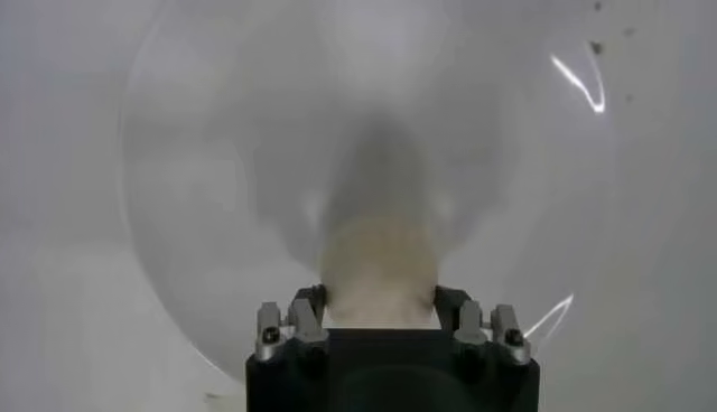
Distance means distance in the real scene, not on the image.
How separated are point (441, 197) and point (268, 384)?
0.165m

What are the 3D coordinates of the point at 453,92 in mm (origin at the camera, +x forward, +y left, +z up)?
(245, -61, 77)

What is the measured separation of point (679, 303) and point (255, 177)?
0.343 metres

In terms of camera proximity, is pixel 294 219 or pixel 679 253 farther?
pixel 679 253

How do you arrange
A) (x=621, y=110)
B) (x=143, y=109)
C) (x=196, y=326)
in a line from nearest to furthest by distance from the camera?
(x=143, y=109), (x=196, y=326), (x=621, y=110)

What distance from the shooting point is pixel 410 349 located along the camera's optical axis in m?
0.150

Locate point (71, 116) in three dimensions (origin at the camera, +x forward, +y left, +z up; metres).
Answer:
(0.216, 0.173, 0.054)

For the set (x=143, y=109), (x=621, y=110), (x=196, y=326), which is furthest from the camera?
(x=621, y=110)

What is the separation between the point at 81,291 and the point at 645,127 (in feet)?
1.345

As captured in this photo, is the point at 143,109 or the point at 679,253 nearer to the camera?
the point at 143,109

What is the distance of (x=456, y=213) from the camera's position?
0.256 metres

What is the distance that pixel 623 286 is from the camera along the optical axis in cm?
28.4

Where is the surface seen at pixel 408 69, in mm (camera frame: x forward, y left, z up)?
(236, -29, 89)

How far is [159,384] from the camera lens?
0.763 feet

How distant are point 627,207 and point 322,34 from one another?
0.259m

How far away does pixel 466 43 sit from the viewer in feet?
0.798

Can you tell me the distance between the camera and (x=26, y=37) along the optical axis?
0.210m

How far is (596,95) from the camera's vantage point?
26.2 centimetres

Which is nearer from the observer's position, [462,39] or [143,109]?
[143,109]

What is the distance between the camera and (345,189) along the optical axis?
0.236 meters

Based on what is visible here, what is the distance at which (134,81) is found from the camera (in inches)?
7.95

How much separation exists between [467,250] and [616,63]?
0.180 m

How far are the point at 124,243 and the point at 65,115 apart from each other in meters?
0.083
